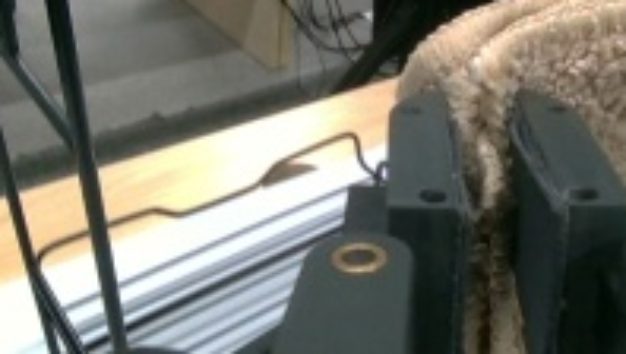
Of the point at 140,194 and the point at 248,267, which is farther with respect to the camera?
the point at 140,194

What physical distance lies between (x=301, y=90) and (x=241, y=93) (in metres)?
0.148

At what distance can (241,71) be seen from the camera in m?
1.792

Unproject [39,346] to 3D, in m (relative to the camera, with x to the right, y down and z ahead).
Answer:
(-0.129, 0.080, 0.359)

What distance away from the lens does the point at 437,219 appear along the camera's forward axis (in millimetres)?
77

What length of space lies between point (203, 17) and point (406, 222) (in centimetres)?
203.1

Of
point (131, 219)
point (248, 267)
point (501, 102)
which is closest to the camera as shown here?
point (501, 102)

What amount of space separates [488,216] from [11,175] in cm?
23.6

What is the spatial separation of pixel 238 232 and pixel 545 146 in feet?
1.155

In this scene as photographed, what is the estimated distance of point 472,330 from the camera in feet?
0.297

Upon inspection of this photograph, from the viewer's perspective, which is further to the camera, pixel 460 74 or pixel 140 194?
pixel 140 194

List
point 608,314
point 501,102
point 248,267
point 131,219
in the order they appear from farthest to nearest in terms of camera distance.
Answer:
point 131,219 → point 248,267 → point 501,102 → point 608,314

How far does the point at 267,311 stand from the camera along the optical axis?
385mm

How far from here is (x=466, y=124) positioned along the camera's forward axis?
98 millimetres

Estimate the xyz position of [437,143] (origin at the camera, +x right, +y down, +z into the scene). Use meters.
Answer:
(0.016, -0.004, 0.089)

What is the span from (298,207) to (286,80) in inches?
52.98

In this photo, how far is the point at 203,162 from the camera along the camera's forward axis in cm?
51.6

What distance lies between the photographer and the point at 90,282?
392 mm

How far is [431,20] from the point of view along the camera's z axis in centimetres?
148.2

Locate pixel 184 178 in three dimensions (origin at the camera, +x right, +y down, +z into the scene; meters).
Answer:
(-0.088, 0.000, 0.502)

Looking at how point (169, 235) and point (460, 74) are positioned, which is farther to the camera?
point (169, 235)

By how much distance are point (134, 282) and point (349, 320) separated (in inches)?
13.61

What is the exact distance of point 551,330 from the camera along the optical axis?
0.253 ft
